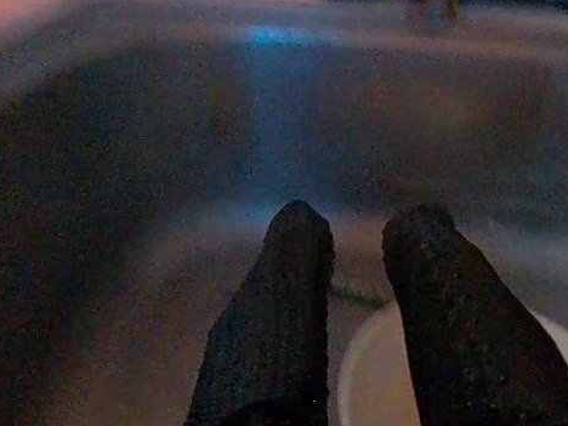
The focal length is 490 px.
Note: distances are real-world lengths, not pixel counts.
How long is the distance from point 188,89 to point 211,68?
0.02m

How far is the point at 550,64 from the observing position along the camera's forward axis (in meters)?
0.33

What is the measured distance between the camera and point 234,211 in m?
0.40

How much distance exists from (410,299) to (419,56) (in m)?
0.30

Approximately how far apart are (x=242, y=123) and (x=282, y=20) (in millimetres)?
81

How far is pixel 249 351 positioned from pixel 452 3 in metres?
0.35

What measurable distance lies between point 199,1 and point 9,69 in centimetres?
15.5

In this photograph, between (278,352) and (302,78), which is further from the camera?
(302,78)

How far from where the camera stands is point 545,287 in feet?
1.25

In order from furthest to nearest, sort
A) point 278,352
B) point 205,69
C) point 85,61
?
point 205,69
point 85,61
point 278,352

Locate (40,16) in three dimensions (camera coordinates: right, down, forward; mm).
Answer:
(-164, -133, 336)

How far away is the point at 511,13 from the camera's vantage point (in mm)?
371

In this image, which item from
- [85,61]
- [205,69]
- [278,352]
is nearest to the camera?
[278,352]

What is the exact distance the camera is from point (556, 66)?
32.5 centimetres

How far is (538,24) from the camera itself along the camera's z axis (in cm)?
35.5

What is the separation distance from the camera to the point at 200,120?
0.36m

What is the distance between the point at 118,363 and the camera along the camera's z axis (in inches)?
12.57

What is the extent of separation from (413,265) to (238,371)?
0.04 m

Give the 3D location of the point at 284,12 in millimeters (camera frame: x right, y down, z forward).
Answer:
(0, -150, 359)

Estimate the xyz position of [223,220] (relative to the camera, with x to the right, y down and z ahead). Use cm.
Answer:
(-4.8, 0.5, 39.9)

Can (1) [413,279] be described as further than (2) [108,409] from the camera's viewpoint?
No

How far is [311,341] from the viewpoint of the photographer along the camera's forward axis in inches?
2.54

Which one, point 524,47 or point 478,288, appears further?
point 524,47
